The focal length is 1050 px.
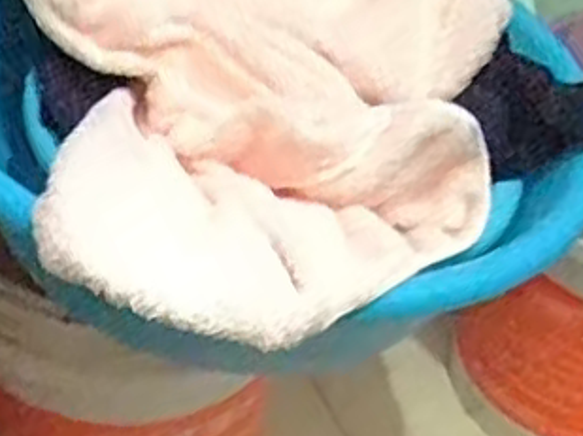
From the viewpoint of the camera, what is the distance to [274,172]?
0.62 meters

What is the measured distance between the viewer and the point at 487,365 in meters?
1.11

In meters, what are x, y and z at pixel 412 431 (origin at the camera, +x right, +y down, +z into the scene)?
(0.128, 0.229, 1.161)

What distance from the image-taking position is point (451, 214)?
648mm

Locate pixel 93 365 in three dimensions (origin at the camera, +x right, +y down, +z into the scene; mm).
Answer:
(-151, 112, 797)

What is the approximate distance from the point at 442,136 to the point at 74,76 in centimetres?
24.1

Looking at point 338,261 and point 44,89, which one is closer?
point 338,261

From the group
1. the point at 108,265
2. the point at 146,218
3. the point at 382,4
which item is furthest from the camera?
the point at 382,4

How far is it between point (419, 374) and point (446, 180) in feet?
2.08

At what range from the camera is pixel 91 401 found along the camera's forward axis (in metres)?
0.82

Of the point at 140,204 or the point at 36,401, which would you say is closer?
the point at 140,204

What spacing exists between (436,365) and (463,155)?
2.144 ft

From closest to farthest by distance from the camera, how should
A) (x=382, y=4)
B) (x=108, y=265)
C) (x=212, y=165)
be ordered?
(x=108, y=265)
(x=212, y=165)
(x=382, y=4)

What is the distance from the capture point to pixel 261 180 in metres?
0.62

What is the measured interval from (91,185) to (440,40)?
1.080 ft

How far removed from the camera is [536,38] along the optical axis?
2.614 ft

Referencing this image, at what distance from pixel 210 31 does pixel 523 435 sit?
0.66 m

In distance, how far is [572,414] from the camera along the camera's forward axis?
1079 millimetres

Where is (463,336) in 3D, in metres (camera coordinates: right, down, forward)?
(0.174, 0.121, 1.108)

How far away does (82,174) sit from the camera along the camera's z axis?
553mm

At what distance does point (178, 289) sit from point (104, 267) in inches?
1.42

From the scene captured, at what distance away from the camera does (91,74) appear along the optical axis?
68.4cm

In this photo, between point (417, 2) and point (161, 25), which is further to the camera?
point (417, 2)
